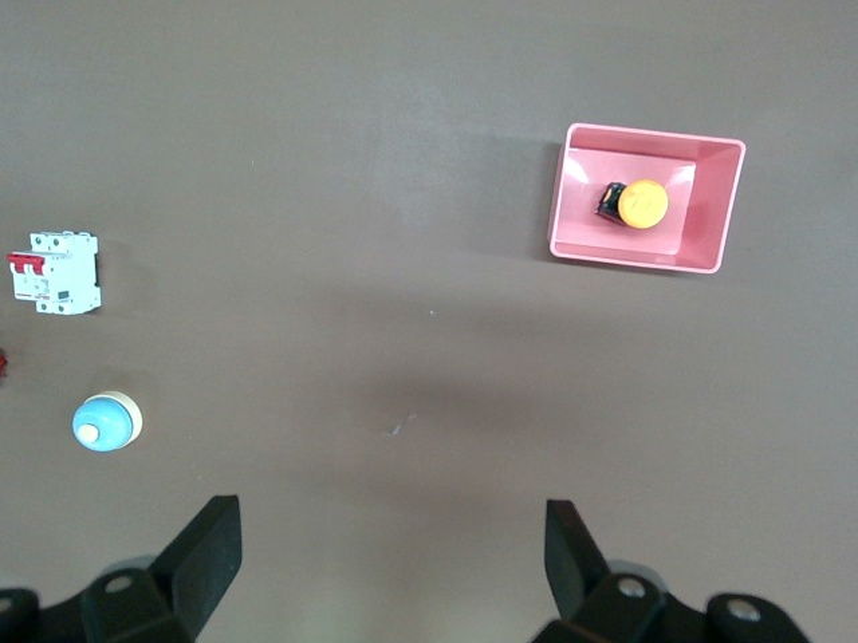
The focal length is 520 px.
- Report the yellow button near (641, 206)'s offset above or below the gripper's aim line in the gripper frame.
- 12.4 cm up
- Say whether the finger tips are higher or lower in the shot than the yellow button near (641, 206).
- lower
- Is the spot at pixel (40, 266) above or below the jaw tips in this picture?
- above
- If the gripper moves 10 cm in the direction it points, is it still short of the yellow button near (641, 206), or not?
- yep
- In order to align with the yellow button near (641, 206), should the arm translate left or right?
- right
